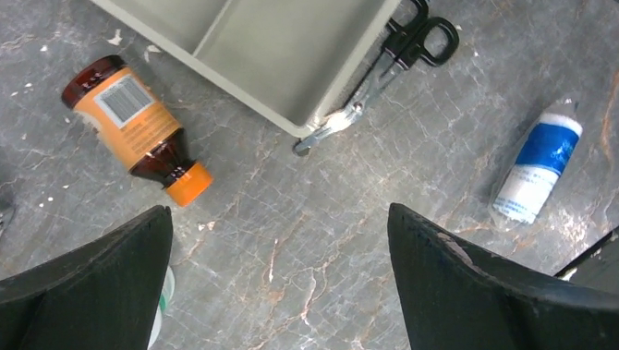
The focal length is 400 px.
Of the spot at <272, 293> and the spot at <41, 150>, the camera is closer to the spot at <41, 150>.
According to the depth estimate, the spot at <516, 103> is 32 centimetres from the camera.
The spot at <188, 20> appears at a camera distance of 26 centimetres.
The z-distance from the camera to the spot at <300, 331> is 31 centimetres.
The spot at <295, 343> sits 31 centimetres from the camera.
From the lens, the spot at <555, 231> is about 34 centimetres away.
